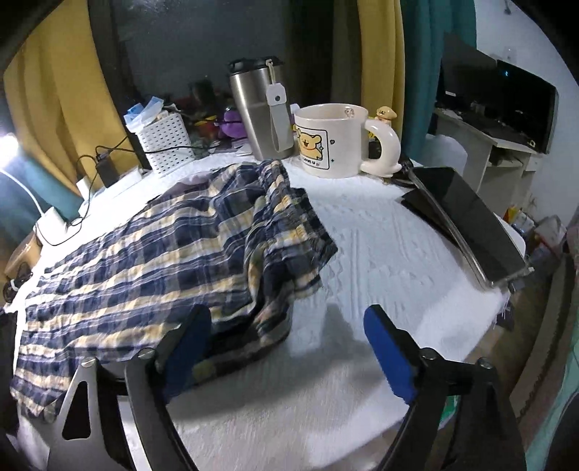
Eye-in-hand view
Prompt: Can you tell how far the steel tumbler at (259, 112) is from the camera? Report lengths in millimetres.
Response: 272 millimeters

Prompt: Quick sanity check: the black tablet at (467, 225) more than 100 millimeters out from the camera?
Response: yes

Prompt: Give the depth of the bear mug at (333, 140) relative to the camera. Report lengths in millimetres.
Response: 233 millimeters

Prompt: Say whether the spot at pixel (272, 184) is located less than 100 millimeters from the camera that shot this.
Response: no

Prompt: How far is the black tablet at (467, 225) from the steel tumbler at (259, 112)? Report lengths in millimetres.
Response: 292 millimeters

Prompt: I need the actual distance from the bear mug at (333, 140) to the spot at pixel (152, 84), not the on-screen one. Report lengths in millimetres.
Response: 444 millimeters

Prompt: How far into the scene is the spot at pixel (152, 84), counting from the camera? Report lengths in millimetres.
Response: 332 millimeters

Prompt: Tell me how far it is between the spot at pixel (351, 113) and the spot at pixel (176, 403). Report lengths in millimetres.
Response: 377 millimeters

